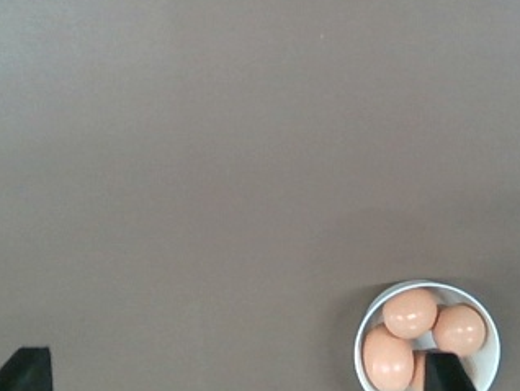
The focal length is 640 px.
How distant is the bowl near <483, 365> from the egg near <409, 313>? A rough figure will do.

79 mm

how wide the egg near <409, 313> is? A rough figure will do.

44 mm

